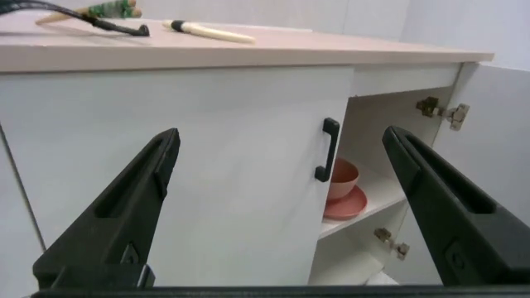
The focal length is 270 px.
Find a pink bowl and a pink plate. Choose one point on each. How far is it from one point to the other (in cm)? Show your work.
Pink bowl: pixel (343, 189), depth ≈ 62.4 cm
Pink plate: pixel (343, 208), depth ≈ 62.5 cm
Difference across the image ≈ 4.2 cm
Depth difference = 62.5 - 62.4 = 0.1 cm
Total distance = √(difference across the image² + depth difference²) = √(4.2² + 0.1²) = 4.2 cm
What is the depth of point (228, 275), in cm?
41.0
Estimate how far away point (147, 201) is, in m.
0.092
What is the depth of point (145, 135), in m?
0.254
